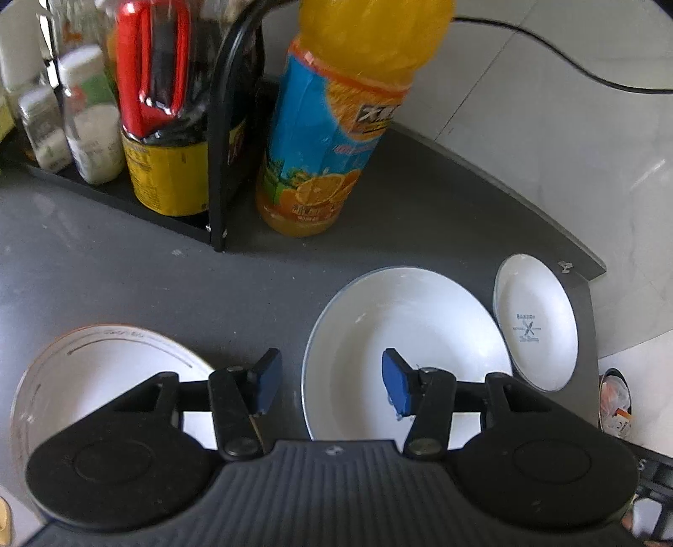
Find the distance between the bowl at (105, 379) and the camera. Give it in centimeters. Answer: 18.6 centimeters
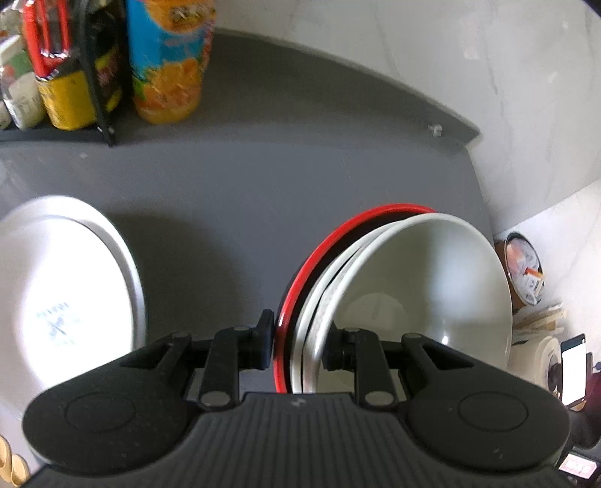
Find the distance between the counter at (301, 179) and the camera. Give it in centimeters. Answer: 32.0 centimeters
